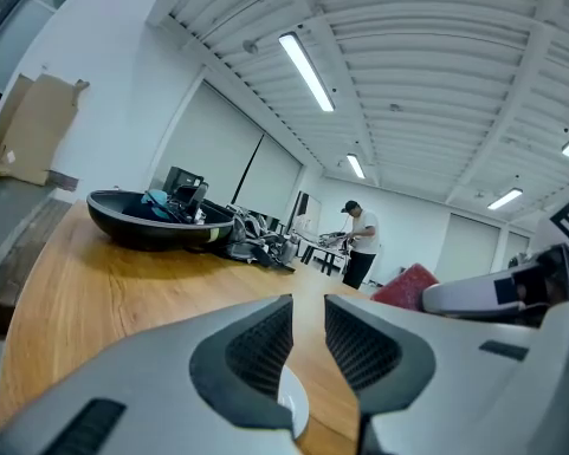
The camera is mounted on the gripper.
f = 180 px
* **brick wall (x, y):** not in frame
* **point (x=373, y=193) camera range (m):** 4.34
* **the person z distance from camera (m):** 2.44
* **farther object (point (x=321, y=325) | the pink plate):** no pink plate in view
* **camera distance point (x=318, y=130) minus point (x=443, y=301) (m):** 3.35
